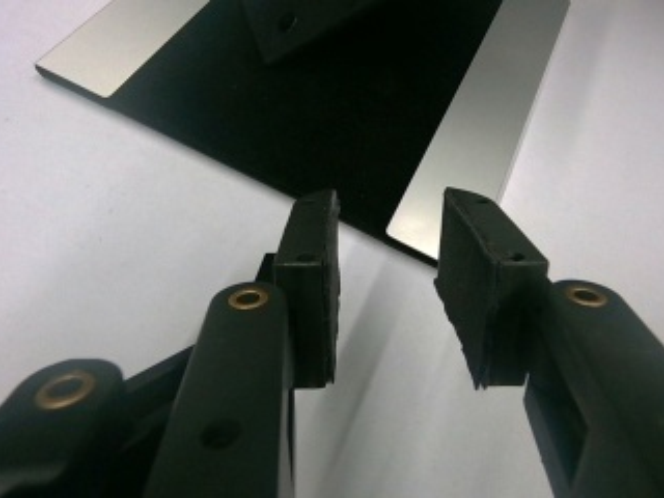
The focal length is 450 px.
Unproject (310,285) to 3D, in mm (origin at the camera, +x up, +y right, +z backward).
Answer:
(-6, -4, -80)

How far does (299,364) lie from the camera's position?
0.278 feet

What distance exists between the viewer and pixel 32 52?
164 millimetres

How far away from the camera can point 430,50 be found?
7.14 inches

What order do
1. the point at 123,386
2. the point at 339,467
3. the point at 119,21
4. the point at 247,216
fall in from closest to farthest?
the point at 123,386 → the point at 339,467 → the point at 247,216 → the point at 119,21

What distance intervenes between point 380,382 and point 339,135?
0.083m

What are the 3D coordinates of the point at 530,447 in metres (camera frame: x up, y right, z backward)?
(-0.055, 0.055, -0.120)

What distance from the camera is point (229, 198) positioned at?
14.6 centimetres

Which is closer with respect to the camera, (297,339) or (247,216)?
(297,339)

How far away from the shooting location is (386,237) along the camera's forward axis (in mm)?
142

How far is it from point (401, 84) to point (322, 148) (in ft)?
0.147

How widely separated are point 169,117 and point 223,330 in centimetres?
10.7

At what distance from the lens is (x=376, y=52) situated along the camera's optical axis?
176 millimetres

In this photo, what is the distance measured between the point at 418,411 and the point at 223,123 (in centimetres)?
11.0

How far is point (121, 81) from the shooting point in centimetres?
15.7

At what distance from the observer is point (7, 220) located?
13.5cm

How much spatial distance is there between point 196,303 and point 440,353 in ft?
0.234

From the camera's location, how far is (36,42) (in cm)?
16.6

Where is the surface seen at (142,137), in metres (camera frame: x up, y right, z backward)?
(0.037, -0.062, -0.152)

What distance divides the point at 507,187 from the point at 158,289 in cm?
12.1

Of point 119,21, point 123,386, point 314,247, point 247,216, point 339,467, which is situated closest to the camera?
point 123,386

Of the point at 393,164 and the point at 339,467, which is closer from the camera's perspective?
the point at 339,467

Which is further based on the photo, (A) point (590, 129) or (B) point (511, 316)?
(A) point (590, 129)
